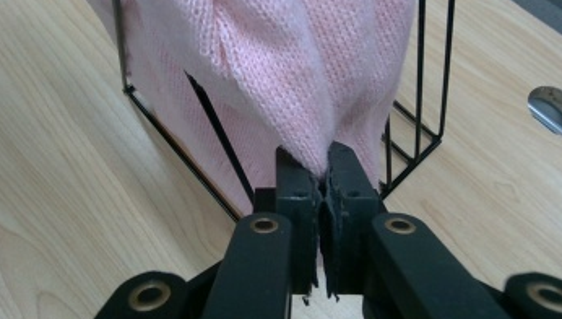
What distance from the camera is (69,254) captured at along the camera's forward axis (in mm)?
221

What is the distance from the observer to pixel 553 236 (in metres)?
0.251

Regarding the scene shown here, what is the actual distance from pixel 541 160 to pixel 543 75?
8.8 cm

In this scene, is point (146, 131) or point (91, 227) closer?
point (91, 227)

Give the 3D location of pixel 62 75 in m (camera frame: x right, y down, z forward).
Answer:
(-0.171, -0.065, 0.272)

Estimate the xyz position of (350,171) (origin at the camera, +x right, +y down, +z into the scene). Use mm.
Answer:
(17, 3, 89)

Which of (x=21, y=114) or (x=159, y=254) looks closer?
(x=159, y=254)

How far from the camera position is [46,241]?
223mm

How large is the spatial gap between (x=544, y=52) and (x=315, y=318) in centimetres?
31.5

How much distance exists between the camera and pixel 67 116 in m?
0.259

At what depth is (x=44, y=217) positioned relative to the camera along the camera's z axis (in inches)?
9.01

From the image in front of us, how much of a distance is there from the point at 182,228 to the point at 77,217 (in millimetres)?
69

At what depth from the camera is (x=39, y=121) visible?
25.5 cm

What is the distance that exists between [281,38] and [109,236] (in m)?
0.197

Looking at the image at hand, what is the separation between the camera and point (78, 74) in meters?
0.273

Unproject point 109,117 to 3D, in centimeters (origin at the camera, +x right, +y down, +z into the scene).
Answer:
(-12.7, -3.1, 26.0)

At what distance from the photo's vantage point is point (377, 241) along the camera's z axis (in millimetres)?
67

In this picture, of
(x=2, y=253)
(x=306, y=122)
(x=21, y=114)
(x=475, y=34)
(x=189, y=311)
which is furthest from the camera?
(x=475, y=34)

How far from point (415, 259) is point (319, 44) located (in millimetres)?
58

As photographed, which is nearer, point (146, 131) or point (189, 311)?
point (189, 311)

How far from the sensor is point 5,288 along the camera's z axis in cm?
21.1

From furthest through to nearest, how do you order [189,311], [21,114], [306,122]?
[21,114], [306,122], [189,311]

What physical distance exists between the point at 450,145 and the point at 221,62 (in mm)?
238
